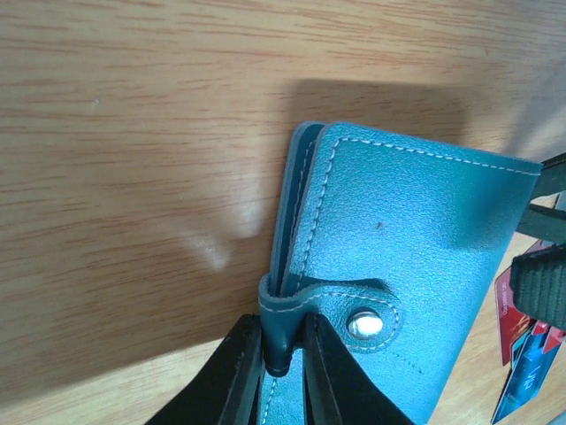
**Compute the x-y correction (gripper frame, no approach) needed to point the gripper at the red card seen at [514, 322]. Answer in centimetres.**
The in-plane displacement from the gripper axis to the red card seen at [514, 322] amounts to 13.0 centimetres right and 6.9 centimetres down.

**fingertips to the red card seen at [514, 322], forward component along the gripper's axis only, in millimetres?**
I'd say 77 millimetres.

